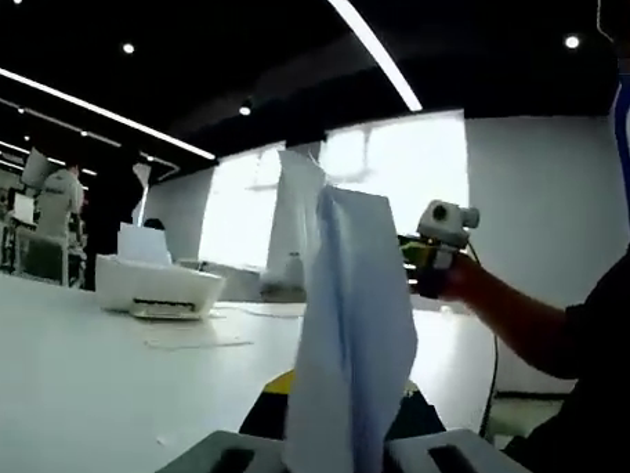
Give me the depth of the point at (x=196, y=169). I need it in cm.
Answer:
532.5 centimeters
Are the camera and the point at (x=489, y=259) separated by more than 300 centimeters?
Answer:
nope
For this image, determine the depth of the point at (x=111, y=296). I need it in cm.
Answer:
69.2 centimeters
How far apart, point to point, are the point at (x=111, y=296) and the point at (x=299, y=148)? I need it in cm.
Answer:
344.1 centimeters
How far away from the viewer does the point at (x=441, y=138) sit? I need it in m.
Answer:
2.744 meters
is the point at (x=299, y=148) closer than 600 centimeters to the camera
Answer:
yep
